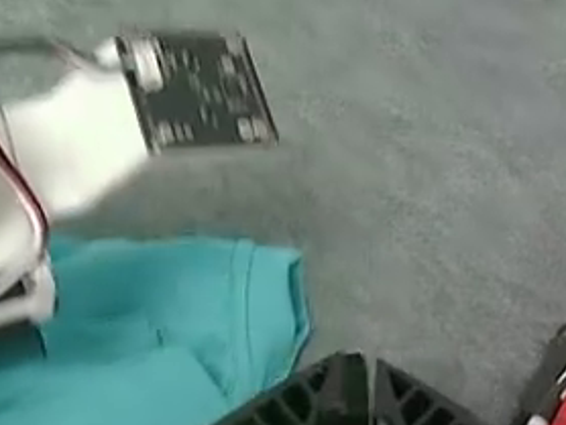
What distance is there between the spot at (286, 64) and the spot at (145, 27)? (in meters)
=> 0.074 meters.
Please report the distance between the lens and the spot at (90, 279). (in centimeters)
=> 38.2 centimeters.
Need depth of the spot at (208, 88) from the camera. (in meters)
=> 0.258 meters.
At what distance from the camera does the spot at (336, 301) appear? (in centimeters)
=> 42.7 centimeters.
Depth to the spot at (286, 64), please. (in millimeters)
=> 508 millimeters.
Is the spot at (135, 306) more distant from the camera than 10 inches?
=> Yes.
